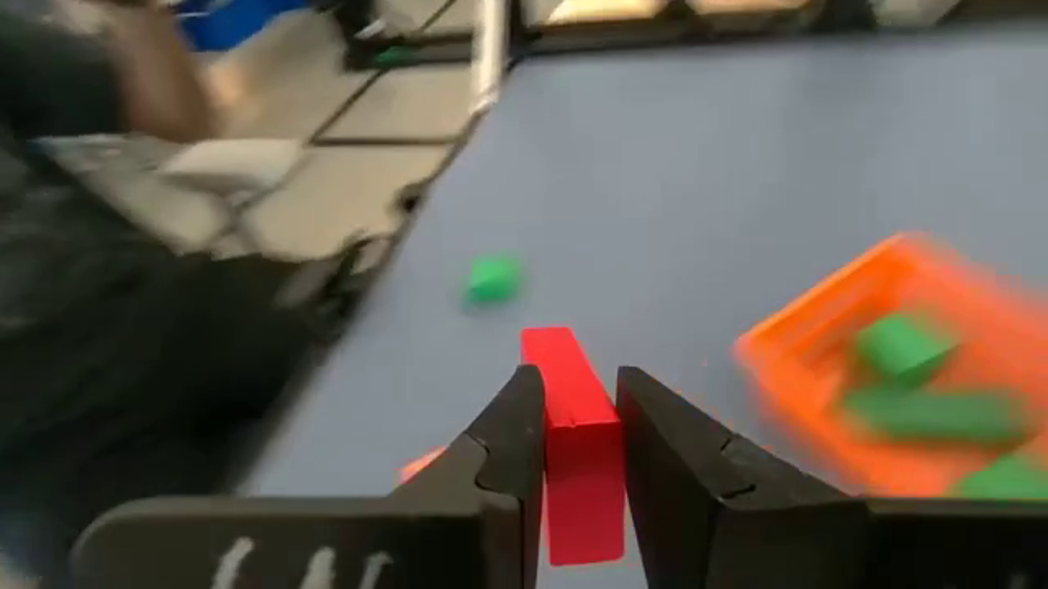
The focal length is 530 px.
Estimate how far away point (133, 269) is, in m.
0.645
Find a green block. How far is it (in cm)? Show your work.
Position in the image: (901, 346)
Edge pixels: (882, 376), (920, 320)
Size in the image = √((920 − 882)² + (376 − 320)²) = 68 px
Actual size ≈ 3.4 cm
Distance = focal length × actual size ÷ size in the image = 530 × 3.4 ÷ 68 = 26.5 cm
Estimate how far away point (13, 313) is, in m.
0.545
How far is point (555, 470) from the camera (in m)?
0.090
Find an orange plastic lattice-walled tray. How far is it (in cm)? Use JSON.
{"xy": [907, 275], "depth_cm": 27.1}
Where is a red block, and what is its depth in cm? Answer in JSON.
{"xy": [583, 427], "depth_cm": 8.9}
